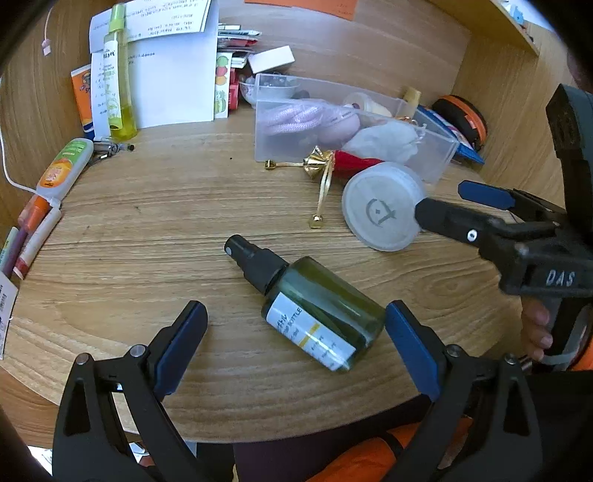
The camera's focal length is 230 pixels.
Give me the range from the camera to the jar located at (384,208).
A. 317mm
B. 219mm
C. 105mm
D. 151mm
D
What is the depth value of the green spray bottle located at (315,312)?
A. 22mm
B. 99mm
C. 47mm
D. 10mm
B
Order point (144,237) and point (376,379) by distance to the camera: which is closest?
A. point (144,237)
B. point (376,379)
B
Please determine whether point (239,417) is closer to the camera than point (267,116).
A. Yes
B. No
A
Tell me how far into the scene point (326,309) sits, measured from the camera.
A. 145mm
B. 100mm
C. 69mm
B
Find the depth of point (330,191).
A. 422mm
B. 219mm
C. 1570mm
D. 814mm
B
